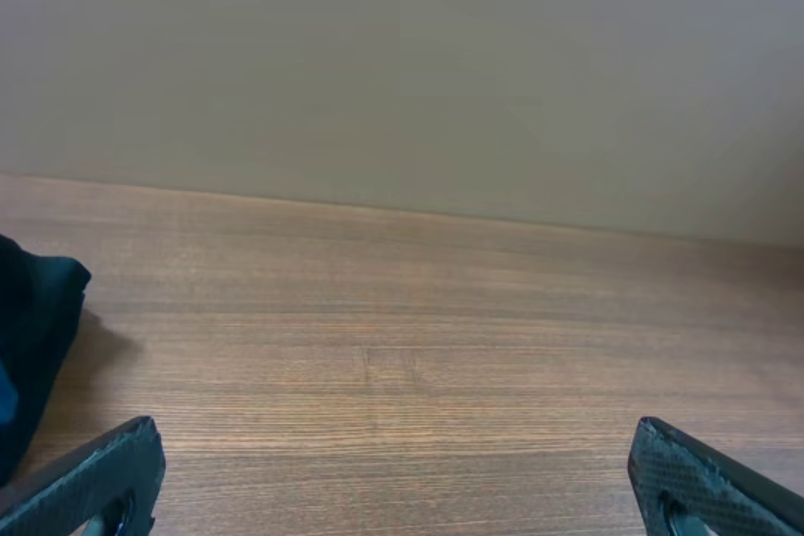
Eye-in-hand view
what's the forward distance to the cloth at pixel x=33, y=285 from the fingertips along the gripper's pointing direction
Roughly is fine.
~0.18 meters
Sideways adjustment for the cloth at pixel x=33, y=285? Roughly is fine.
Left 0.22 meters
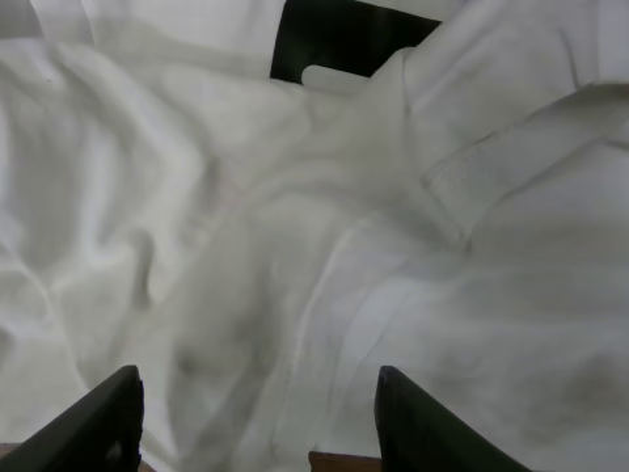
what's the forward distance to the cloth at pixel x=254, y=235 from the fingertips along the gripper's pointing direction
Roughly is fine.
~0.05 meters
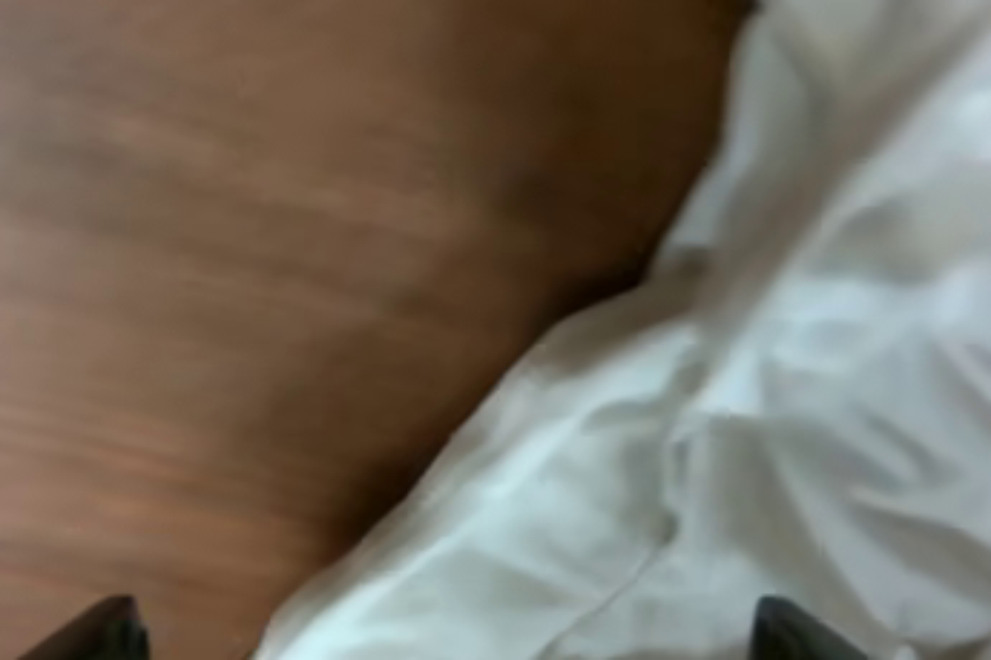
what's the forward distance to the white cloth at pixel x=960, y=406 from the fingertips along the gripper's pointing direction
Roughly is fine.
~0.09 meters
